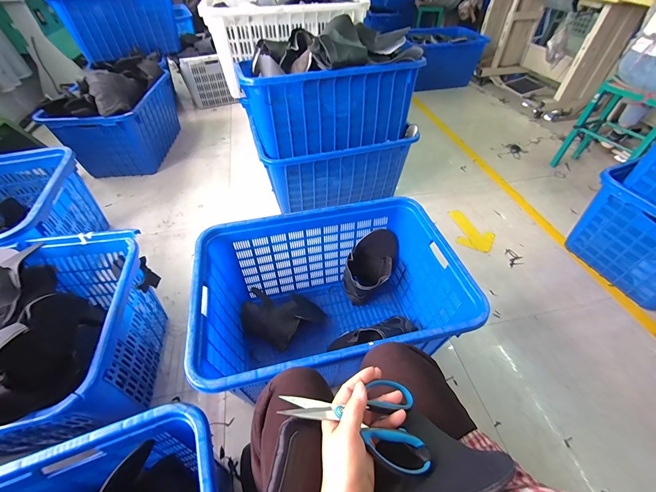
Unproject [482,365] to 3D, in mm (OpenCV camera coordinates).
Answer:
(534, 414, 1001)

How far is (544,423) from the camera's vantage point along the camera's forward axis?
0.90 meters

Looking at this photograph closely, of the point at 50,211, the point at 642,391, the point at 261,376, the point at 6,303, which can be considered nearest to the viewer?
the point at 261,376

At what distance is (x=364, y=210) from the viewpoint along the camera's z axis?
3.349 ft

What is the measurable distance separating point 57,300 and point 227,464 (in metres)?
0.63

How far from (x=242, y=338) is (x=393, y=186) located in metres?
1.03

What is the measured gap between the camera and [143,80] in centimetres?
185.3

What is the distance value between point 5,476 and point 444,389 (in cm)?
80.1

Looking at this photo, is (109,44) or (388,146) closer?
(388,146)

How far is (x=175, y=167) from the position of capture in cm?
189.7

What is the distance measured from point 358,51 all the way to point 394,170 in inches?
21.47

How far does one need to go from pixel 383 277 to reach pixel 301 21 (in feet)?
4.23

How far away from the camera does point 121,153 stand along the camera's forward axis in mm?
1674

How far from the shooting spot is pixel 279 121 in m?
1.14

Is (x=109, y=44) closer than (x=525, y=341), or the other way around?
(x=525, y=341)

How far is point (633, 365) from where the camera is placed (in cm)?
100.3

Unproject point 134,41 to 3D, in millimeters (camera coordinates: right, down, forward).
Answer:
(-1394, -1471, 2091)

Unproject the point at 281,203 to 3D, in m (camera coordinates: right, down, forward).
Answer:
(-0.224, -0.205, 1.404)

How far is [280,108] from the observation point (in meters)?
1.11

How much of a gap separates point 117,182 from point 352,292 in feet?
5.34

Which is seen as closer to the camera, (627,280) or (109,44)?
(627,280)

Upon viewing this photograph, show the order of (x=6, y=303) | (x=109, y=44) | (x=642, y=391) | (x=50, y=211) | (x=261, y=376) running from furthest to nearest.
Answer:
(x=109, y=44)
(x=50, y=211)
(x=642, y=391)
(x=6, y=303)
(x=261, y=376)

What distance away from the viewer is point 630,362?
3.304ft
